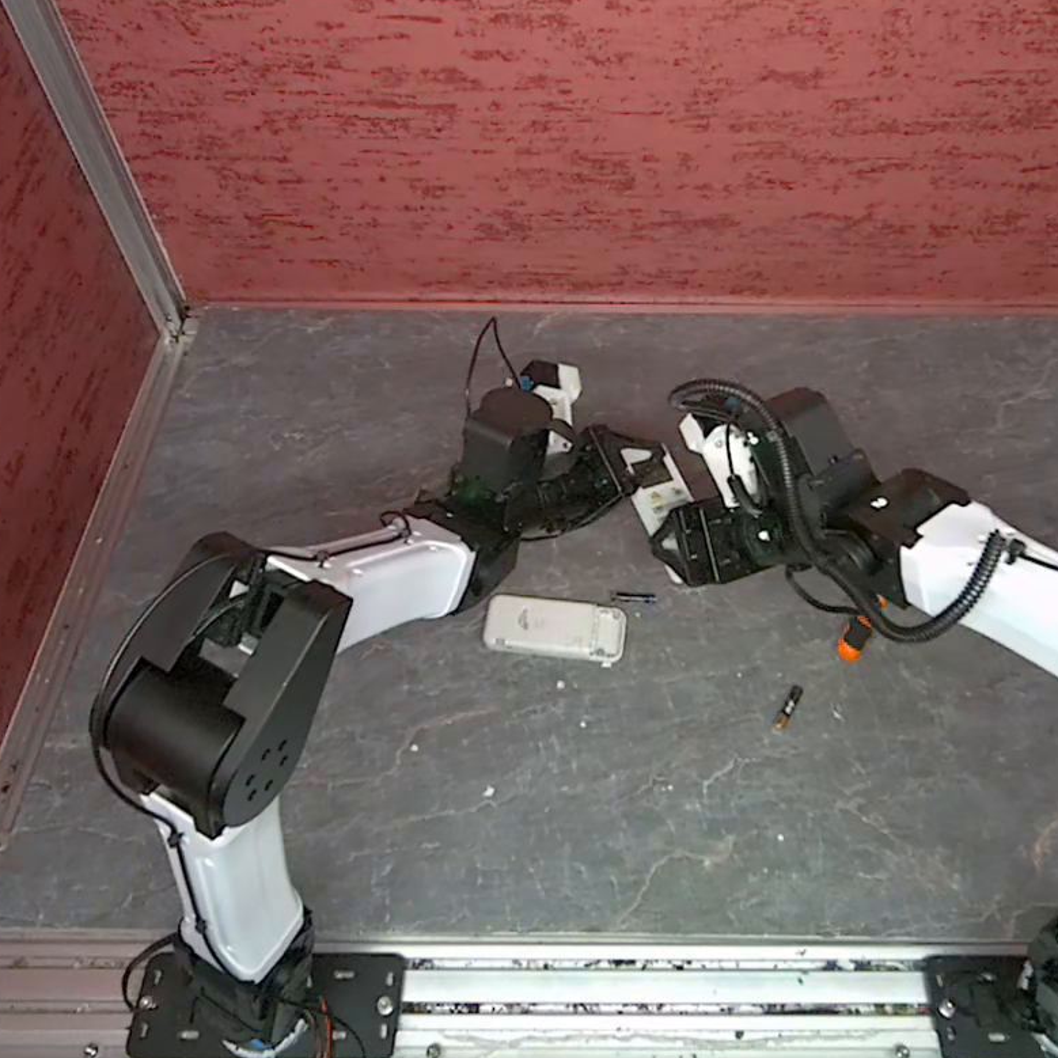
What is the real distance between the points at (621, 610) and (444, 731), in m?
0.20
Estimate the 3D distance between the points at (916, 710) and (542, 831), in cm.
36.1
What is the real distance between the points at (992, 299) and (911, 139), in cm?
31.3
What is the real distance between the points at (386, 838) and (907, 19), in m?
0.90
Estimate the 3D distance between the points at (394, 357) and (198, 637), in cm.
67.1
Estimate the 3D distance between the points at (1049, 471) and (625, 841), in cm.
61.5
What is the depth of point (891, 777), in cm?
87.7
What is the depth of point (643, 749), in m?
0.89
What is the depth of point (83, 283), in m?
1.07
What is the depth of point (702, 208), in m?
1.15
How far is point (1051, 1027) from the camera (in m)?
0.72
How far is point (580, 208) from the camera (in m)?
1.15
